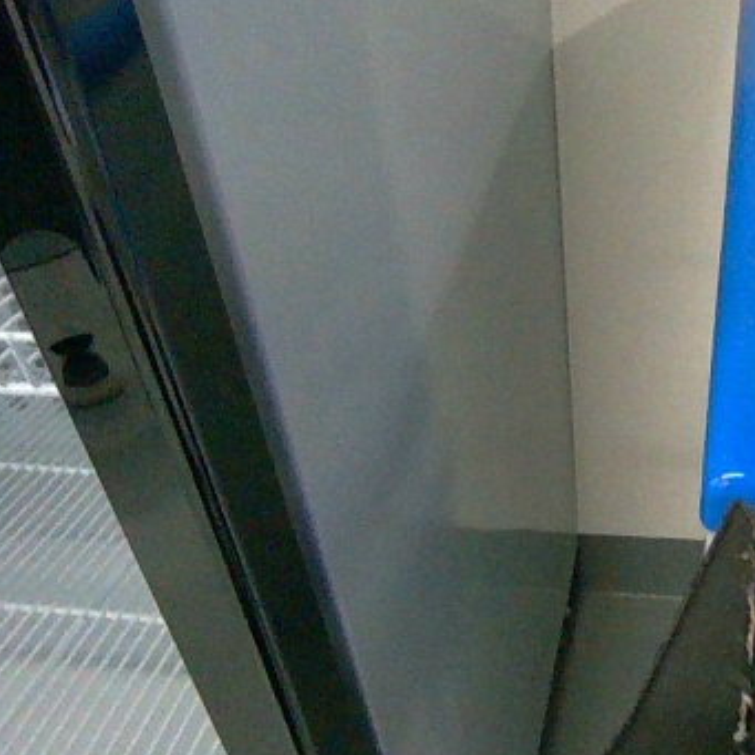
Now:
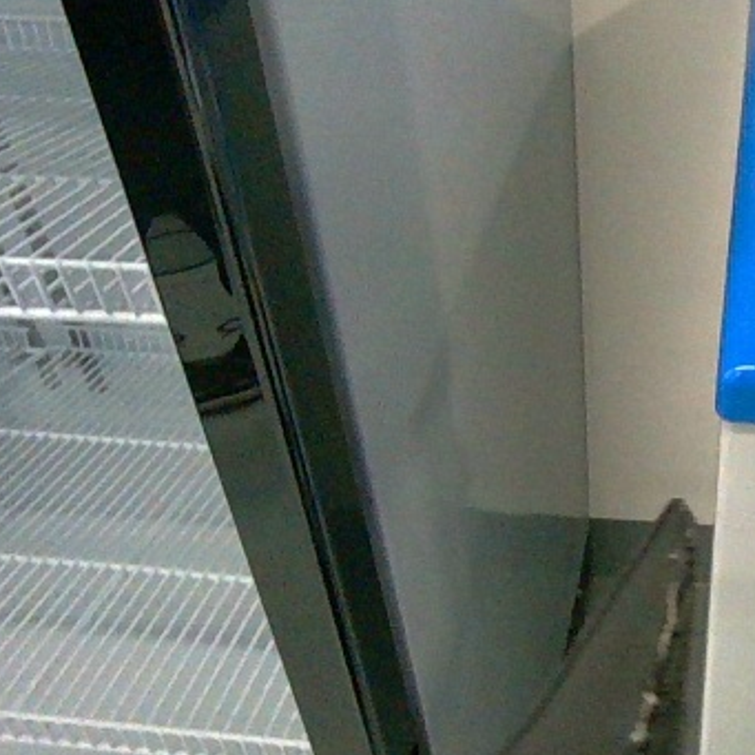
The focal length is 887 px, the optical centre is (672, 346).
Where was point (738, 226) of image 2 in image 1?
[723, 296]
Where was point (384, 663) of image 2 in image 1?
[345, 746]
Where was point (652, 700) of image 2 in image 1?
on the gripper
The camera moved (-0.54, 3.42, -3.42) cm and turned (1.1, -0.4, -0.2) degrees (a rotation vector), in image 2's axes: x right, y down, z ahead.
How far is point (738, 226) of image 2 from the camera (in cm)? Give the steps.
In image 1: (723, 296)
Lens distortion: small
Corrected for the turn = (723, 296) rotated by (-1.1, 0.4, 0.2) degrees = (729, 313)
Parallax in y = 313 − 226 = 87 px
Pixels from centre = 313 − 346 = -33 px
Depth = (focal length × move down − pixels from centre × move ahead) ÷ parallax = (887 × 3.42 − (-33) × (-3.42)) ÷ 87 = (3033.54 − 112.86) ÷ 87 = 2920.68 ÷ 87 = 33.6 cm
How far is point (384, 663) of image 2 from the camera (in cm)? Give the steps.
In image 1: (345, 746)
Lens distortion: small
Corrected for the turn = (345, 746) rotated by (-1.1, 0.4, 0.2) degrees = (348, 764)
Parallax in y = 764 − 663 = 101 px
Pixels from centre = 764 − 346 = 418 px
Depth = (focal length × move down − pixels from centre × move ahead) ÷ parallax = (887 × 3.42 − 418 × (-3.42)) ÷ 101 = (3033.54 − (-1429.56)) ÷ 101 = 4463.1 ÷ 101 = 44.2 cm
